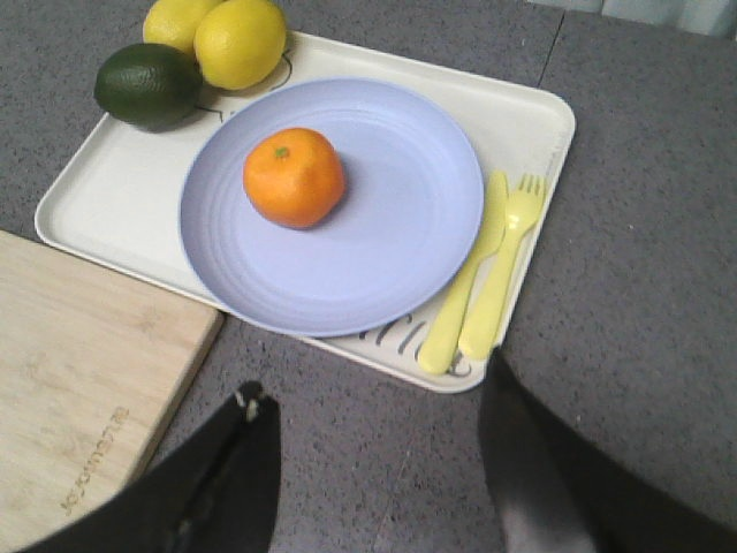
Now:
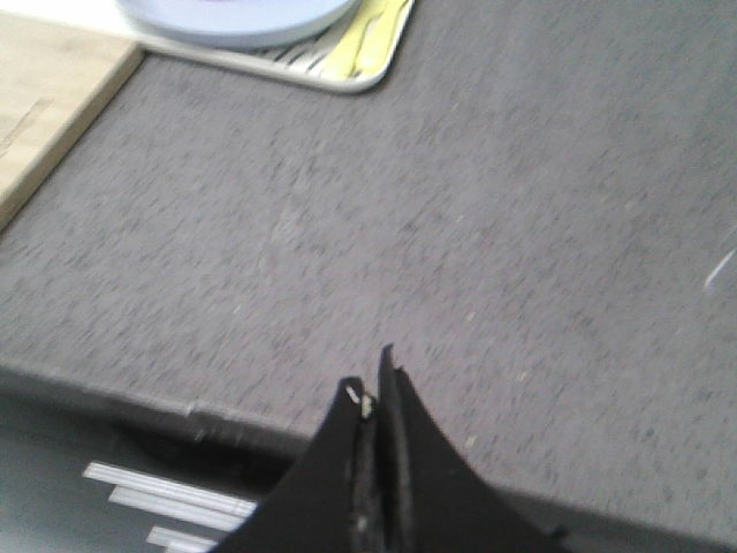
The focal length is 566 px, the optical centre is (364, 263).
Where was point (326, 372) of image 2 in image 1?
out of view
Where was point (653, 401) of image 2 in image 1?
out of view
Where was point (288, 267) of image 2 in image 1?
out of view
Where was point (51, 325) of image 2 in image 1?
out of view
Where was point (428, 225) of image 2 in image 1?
out of view
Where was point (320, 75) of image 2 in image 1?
[415, 366]
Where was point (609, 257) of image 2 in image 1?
out of view
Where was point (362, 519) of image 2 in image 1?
on the gripper
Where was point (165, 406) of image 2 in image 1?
out of view
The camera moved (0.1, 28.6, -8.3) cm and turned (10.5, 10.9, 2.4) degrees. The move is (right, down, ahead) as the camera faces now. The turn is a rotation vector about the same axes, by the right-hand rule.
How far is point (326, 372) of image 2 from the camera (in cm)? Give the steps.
Match in image 1: out of view, so can't triangulate
Depth ≈ 30.4 cm
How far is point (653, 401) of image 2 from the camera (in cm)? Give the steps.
Match in image 1: out of view, so can't triangulate
Depth ≈ 30.6 cm
